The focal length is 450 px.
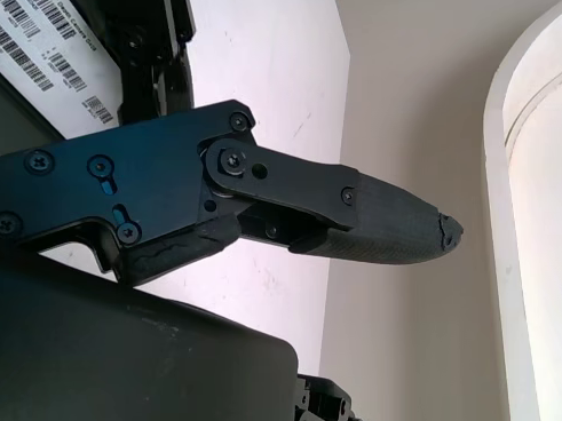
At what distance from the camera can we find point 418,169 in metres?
0.765

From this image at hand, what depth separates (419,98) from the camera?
33.04 inches

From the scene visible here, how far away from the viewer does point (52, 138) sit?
7.29 inches

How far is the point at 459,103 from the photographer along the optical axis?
0.805 metres

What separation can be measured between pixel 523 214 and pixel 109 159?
0.728m

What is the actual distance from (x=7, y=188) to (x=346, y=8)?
42.85 inches

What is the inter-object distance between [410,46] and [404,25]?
0.210 ft

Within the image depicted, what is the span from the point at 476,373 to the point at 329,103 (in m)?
0.465

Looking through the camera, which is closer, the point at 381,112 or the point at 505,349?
the point at 505,349

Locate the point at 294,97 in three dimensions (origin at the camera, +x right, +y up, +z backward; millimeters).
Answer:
(18, 150, -611)

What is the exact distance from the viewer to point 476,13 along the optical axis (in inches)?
35.51

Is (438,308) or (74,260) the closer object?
(74,260)

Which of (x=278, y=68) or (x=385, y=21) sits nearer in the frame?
(x=278, y=68)

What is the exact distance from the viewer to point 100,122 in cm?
19.0

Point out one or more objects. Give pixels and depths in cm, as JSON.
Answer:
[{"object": "white barcode label", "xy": [10, 7], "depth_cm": 15.3}]

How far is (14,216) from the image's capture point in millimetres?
70

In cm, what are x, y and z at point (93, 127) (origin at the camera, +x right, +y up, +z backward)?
(-8.0, 3.5, -19.0)

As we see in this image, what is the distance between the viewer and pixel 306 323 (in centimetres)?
60.2
